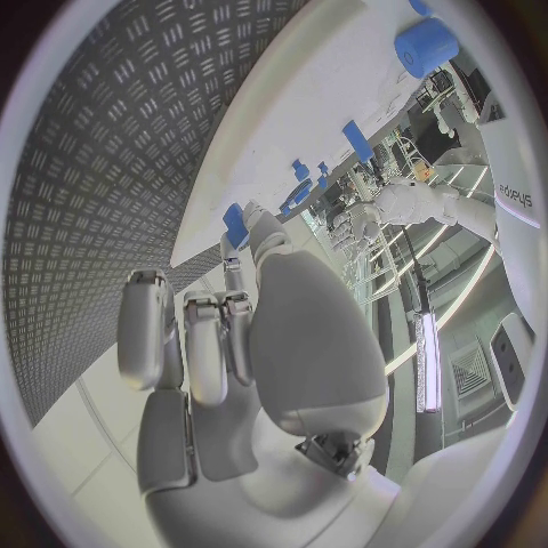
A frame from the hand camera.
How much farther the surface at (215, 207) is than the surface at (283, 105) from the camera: 0.072 m.
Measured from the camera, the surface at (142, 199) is 0.065 m away.
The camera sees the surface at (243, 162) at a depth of 0.078 m.
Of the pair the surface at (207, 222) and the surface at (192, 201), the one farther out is the surface at (207, 222).
